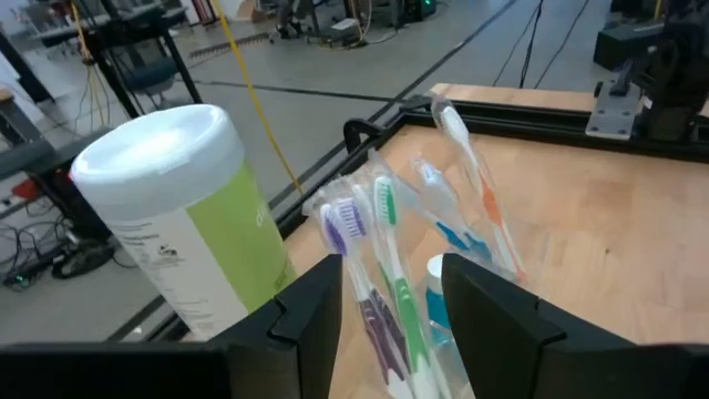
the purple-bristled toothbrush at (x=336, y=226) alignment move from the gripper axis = Left by 2.2 centimetres, then down by 2.4 centimetres
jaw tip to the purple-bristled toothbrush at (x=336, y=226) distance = 9.0 centimetres
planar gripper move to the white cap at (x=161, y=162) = Left by 12.4 centimetres, then up by 0.7 centimetres
